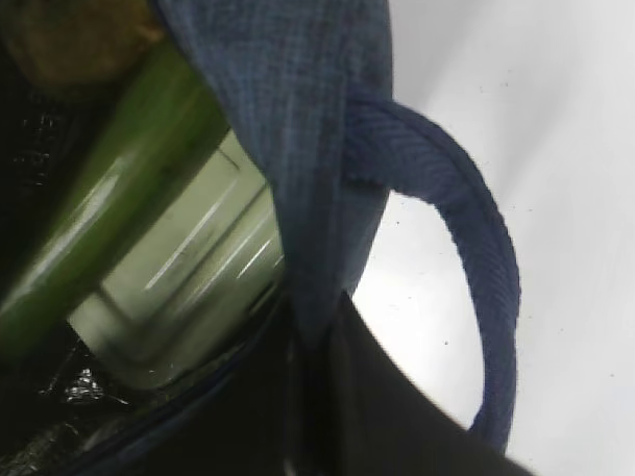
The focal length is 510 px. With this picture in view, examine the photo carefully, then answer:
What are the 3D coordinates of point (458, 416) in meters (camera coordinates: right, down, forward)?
(0.083, 0.104, 0.306)

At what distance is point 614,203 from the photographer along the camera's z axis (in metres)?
0.277

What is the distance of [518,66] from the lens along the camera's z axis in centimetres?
26.6

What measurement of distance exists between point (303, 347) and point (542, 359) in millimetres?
248

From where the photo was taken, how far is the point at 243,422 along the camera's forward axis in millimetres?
71

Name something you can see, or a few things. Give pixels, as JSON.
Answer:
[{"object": "yellow-brown pear", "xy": [77, 40]}, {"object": "lunch box", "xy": [186, 283]}, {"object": "dark green cucumber", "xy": [98, 217]}]

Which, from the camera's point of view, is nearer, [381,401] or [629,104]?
[381,401]

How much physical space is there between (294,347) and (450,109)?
0.708 ft

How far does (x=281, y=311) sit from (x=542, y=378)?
0.248 meters

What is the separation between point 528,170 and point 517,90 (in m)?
0.043

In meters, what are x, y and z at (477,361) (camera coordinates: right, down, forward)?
(0.092, 0.072, 0.301)

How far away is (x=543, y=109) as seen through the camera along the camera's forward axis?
0.270 metres

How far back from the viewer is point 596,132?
0.270m

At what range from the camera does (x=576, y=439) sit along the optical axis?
0.306m

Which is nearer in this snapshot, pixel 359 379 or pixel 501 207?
pixel 359 379

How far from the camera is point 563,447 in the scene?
12.10 inches

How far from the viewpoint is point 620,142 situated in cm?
27.0
